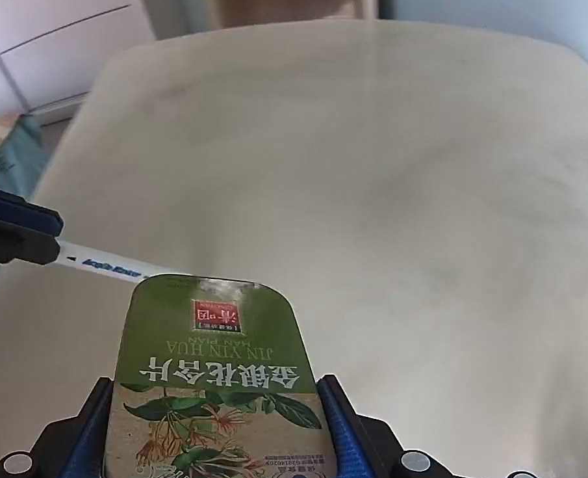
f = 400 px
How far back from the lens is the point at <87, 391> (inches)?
Roughly 7.8 inches from the viewpoint.
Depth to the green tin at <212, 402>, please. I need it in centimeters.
Roughly 9.6 centimeters.
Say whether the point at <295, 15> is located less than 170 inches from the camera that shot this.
yes
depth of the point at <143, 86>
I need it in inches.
It's roughly 15.8 inches from the lens.
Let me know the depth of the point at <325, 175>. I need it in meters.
Maybe 0.288 meters.
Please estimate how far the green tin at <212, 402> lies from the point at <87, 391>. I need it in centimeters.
That's roughly 14.8 centimeters.
